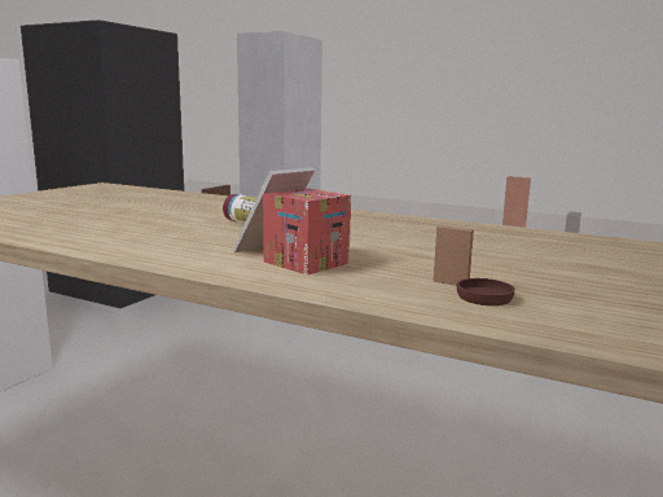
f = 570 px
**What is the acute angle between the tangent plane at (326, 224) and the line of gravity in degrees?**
0°

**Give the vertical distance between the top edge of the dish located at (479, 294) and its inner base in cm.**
0.9 centimeters

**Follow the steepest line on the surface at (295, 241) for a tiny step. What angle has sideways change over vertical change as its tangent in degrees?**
0°

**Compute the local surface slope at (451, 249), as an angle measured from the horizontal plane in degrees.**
90°

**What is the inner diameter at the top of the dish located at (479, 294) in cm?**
5.4 centimeters

